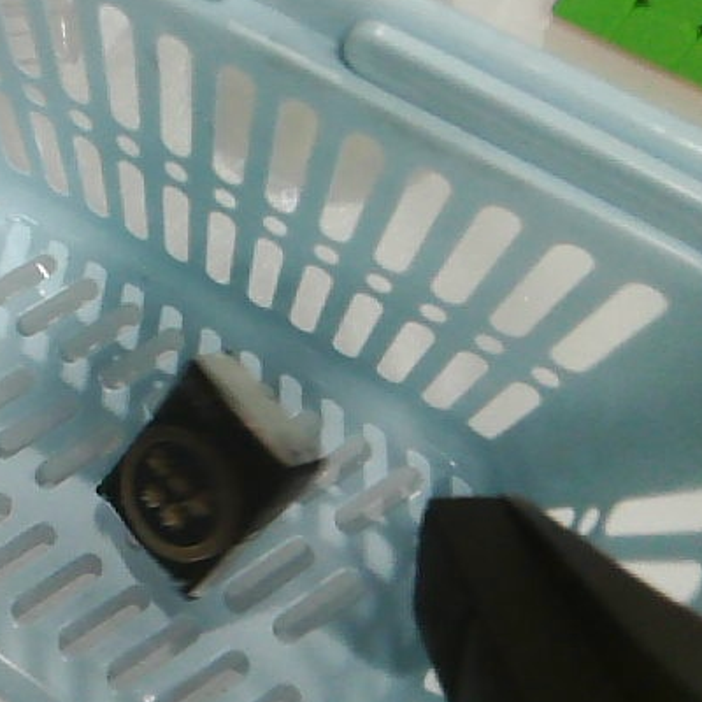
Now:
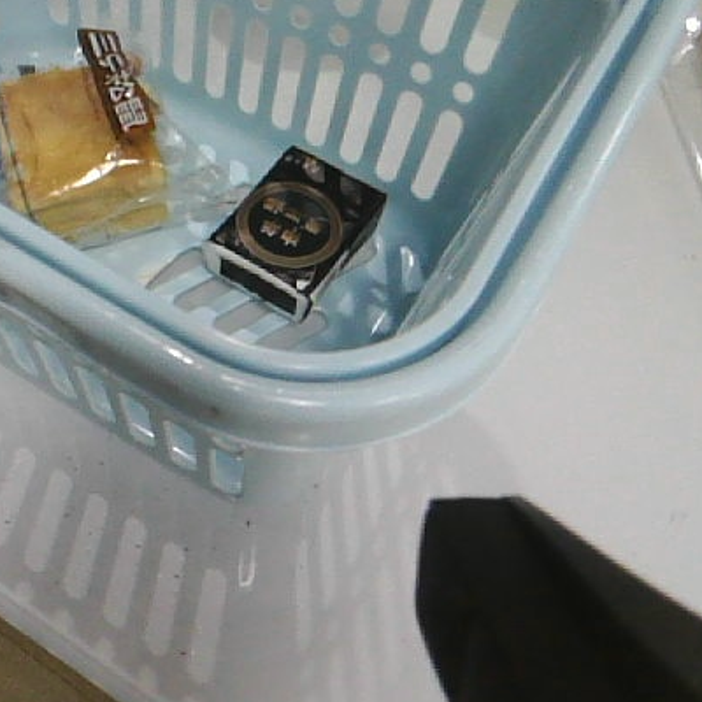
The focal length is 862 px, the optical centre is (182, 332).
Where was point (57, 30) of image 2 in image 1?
[18, 179]
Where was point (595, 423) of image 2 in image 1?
out of view
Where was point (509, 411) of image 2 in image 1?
hidden
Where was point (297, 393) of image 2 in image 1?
out of view
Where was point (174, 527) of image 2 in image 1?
out of view
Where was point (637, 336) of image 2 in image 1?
out of view
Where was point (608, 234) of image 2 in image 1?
hidden
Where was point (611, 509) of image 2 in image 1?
out of view
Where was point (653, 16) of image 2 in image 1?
out of view
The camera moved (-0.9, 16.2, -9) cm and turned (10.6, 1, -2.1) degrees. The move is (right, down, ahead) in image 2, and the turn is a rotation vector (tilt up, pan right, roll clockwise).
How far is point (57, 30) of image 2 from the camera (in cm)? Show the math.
Match in image 1: (18, 179)
Lens distortion: small
Without the rotation = (18, 179) rotated by (-10.6, -1, 2.1) degrees = (8, 334)
Shift in y = 334 - 30 = 304 px
Pixels from centre = 334 - 332 = 2 px
Depth = (focal length × move down - pixels from centre × move ahead) / shift = (862 × 16.2 - 2 × (-9)) / 304 = (13964.4 - (-18)) / 304 = 13982.4 / 304 = 46.0 cm
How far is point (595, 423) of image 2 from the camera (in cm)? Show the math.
Match in image 1: out of view, so can't triangulate
Depth ≈ 37.8 cm
